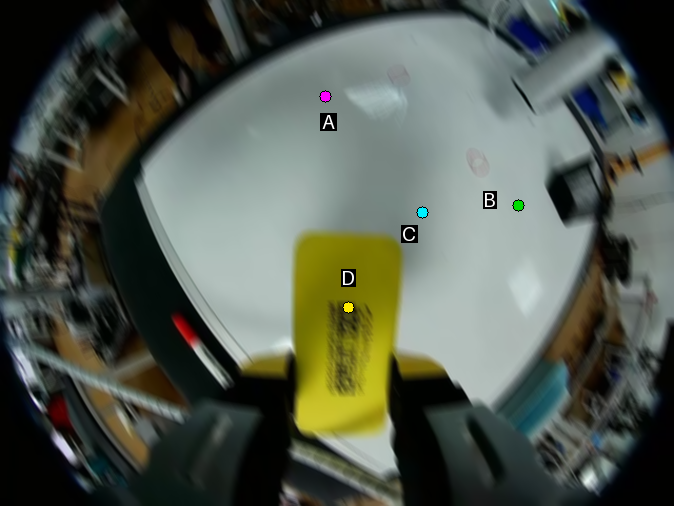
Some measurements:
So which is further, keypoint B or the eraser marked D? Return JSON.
{"result": "keypoint B"}
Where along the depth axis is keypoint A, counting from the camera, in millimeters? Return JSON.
{"result_mm": 216}
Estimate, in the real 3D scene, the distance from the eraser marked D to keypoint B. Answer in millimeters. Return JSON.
{"result_mm": 273}
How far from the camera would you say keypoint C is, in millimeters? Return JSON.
{"result_mm": 211}
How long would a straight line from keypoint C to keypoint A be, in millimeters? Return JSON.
{"result_mm": 180}
